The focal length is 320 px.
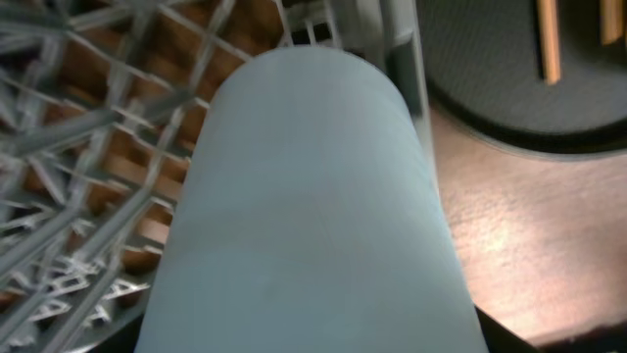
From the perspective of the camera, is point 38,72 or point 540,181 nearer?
point 38,72

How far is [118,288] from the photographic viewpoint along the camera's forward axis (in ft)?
0.779

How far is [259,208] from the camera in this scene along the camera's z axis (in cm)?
6.4

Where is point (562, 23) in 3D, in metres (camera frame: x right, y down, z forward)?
(0.169, -0.104, 0.213)

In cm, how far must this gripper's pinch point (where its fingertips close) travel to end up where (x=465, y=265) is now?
24.0

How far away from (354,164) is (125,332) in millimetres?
57

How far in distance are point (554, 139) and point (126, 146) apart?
0.312 metres

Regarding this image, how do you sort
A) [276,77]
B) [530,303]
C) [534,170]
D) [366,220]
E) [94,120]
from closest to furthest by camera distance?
1. [366,220]
2. [276,77]
3. [94,120]
4. [534,170]
5. [530,303]

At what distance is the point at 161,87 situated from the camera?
19.9 cm

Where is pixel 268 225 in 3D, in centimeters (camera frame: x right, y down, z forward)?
(-0.9, 0.9, 6.2)

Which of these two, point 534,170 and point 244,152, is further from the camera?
point 534,170

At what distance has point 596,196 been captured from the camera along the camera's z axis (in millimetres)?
274

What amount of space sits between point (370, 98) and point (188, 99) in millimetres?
132

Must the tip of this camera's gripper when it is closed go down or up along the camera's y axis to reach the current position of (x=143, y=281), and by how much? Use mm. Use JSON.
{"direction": "down", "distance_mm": 46}

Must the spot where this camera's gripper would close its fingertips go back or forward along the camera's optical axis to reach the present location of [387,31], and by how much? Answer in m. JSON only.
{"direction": "forward", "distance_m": 0.026}

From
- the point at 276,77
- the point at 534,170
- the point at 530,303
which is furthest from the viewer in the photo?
the point at 530,303

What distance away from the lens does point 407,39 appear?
117 mm

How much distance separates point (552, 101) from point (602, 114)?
0.148ft

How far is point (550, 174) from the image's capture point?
0.854 ft

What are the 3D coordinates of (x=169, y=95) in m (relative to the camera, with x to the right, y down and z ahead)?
(-0.075, -0.042, 0.164)

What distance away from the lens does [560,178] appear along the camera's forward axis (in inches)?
10.36

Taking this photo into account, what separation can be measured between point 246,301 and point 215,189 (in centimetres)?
2.8

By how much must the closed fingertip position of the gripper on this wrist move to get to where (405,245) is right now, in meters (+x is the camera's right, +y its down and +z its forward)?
(0.019, -0.020, -0.032)

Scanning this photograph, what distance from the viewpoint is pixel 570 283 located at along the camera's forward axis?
308 mm

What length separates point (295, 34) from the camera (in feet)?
0.633

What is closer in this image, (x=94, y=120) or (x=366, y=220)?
(x=366, y=220)

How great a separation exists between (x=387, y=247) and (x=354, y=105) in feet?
0.127
